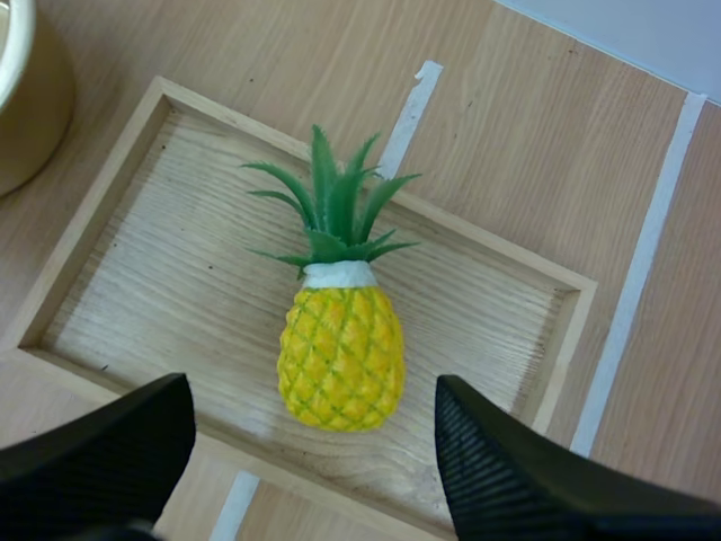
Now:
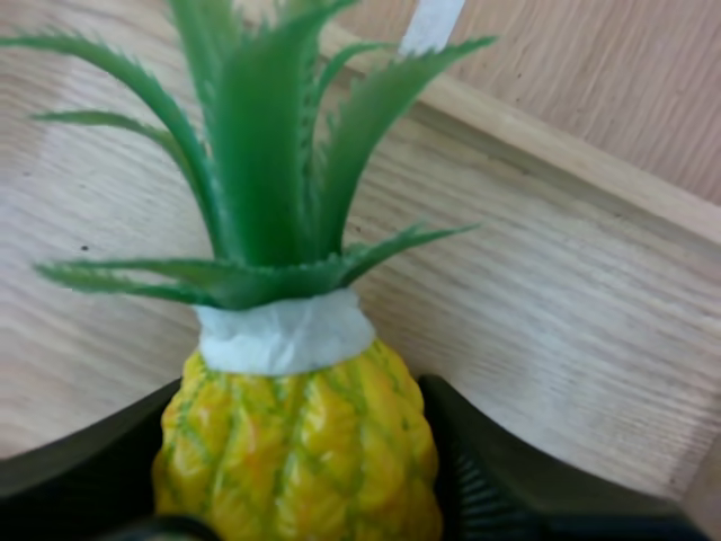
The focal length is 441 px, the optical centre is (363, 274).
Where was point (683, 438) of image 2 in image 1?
[523, 366]
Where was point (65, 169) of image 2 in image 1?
[203, 227]
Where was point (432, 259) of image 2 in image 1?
[392, 273]
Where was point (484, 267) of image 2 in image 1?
[419, 278]
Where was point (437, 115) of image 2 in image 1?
[394, 205]
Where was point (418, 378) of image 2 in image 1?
hidden
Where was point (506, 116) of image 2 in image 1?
[425, 206]
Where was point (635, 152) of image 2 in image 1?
[490, 224]
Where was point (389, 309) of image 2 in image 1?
hidden
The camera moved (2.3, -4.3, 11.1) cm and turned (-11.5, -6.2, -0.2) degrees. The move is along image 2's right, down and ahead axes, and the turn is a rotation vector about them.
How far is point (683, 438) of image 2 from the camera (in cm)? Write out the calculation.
In image 1: (523, 366)
Lens distortion: small
Corrected for the turn = (523, 366) rotated by (11.5, 6.2, 0.2) degrees = (575, 279)
Shift in y = 279 − 438 = -159 px
Pixels from centre = 279 − 274 = 5 px
Depth = (focal length × move down − pixels from centre × move ahead) / shift = (441 × (-4.3) − 5 × 11.1) / (-159) = (-1896.3 − 55.5) / (-159) = -1951.8 / (-159) = 12.3 cm
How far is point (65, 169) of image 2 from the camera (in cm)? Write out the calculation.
In image 1: (203, 227)
Lens distortion: small
Corrected for the turn = (203, 227) rotated by (11.5, 6.2, 0.2) degrees = (250, 137)
Shift in x = 250 − 65 = 185 px
Pixels from centre = 250 − 363 = -113 px
Depth = (focal length × move right − pixels from centre × move ahead) / shift = (441 × 2.3 − (-113) × 11.1) / 185 = (1014.3 − (-1254.3)) / 185 = 2268.6 / 185 = 12.3 cm
